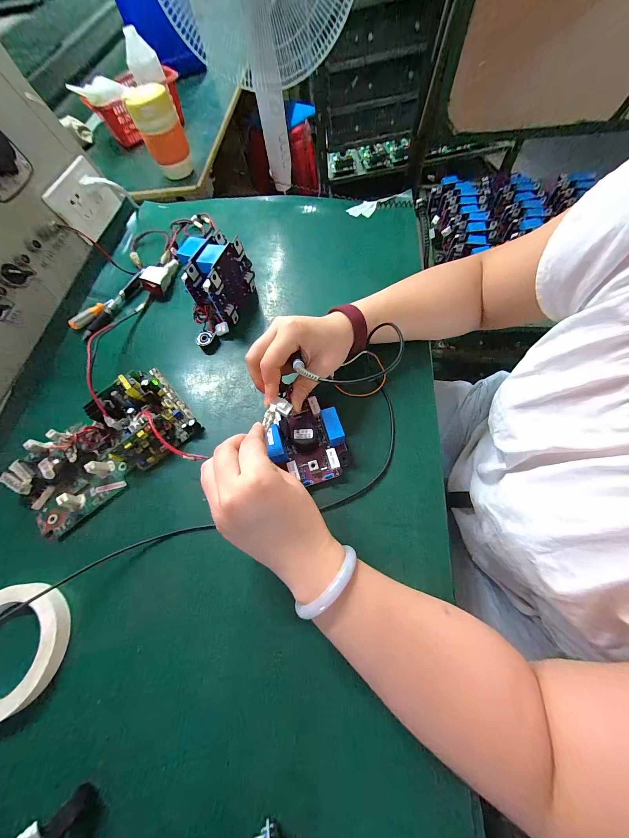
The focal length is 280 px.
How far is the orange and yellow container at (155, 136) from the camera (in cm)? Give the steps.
Edge pixels: (142, 84), (179, 180)
True size ≈ 21.6 cm
Size in the image = √((179 − 142)² + (180 − 84)²) = 103 px
Depth = focal length × true size ÷ size in the image = 280 × 21.6 ÷ 103 = 58.7 cm
